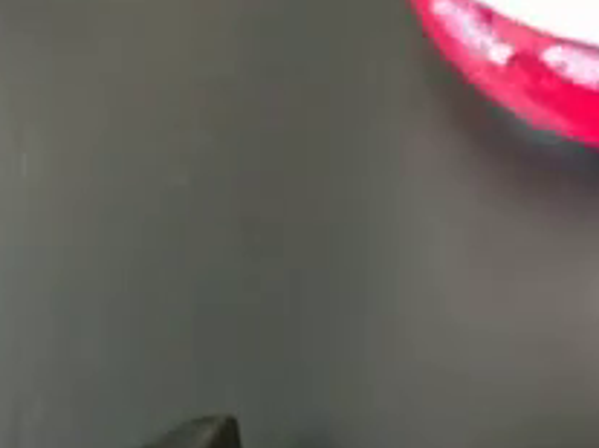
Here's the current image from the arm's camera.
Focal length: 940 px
distance from camera to the spot at pixel (x=455, y=382)? Give it in millimeters.
=> Approximately 122 mm.
Give the depth of the spot at pixel (x=342, y=293) relative to the camera. Give it in millimeters.
=> Depth: 129 mm.
If I drew a straight line from the spot at pixel (x=183, y=76) to the spot at pixel (x=166, y=235), how long would it be? Give it in millimeters.
=> roughly 24 mm
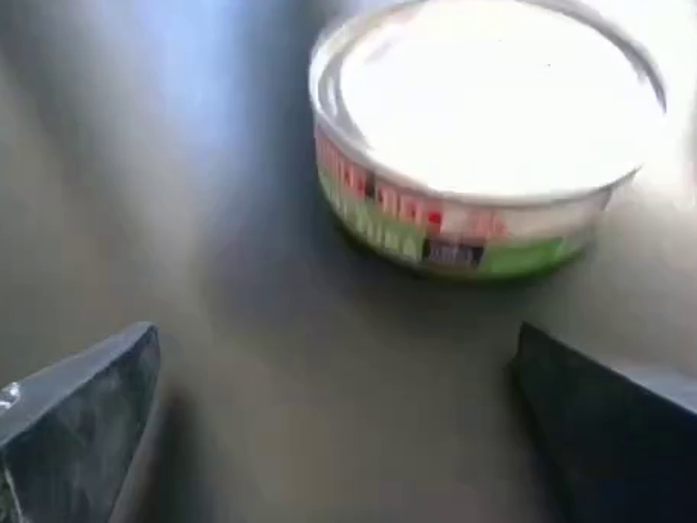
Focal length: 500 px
distance from camera to the spot at pixel (x=586, y=477)? Give it in millimeters.
=> Approximately 92 mm.
Give the depth of the spot at pixel (x=320, y=340) relative to the camera. Give it in millimeters.
=> Depth: 124 mm.
If I drew a straight line from the spot at pixel (x=419, y=231) to the spot at pixel (x=586, y=477), how long would it be? Give it in millimeters.
=> roughly 59 mm
